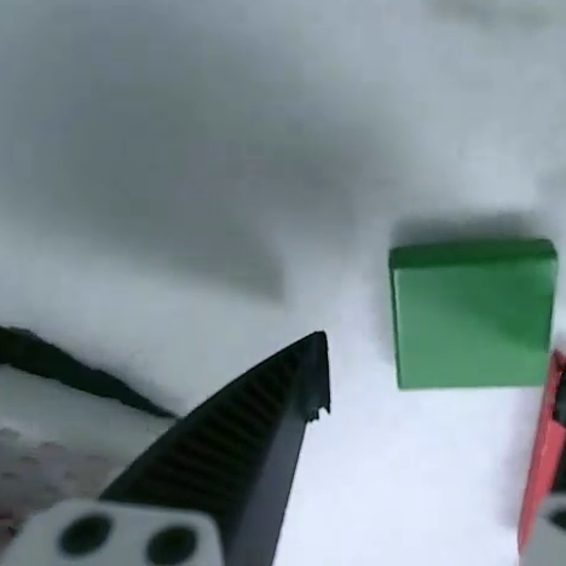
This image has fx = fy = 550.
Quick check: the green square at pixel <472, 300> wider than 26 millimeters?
yes
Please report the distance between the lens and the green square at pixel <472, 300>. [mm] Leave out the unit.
131
